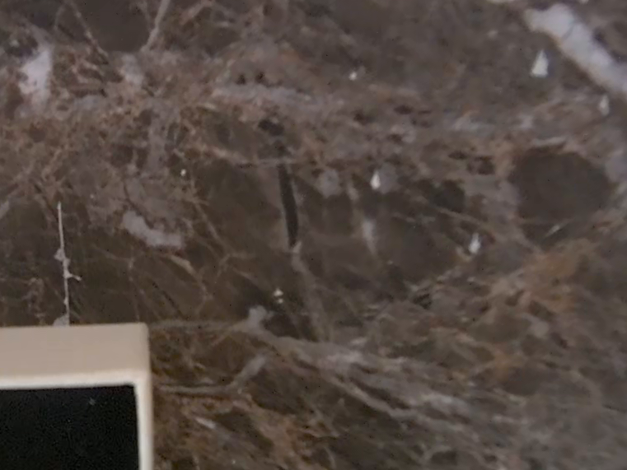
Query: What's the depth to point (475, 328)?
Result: 12.3 centimetres
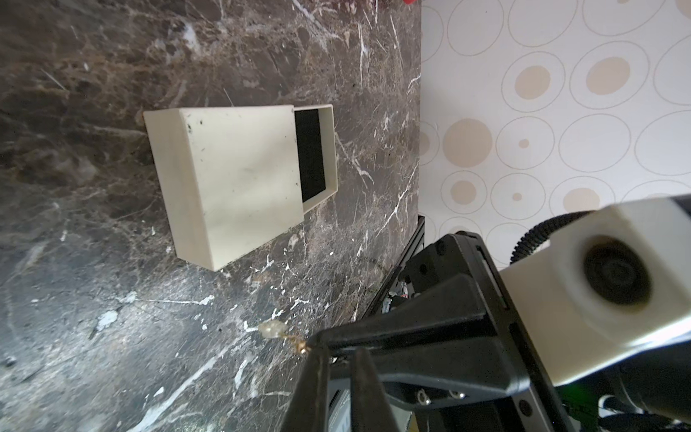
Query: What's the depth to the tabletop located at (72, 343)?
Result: 12.6 centimetres
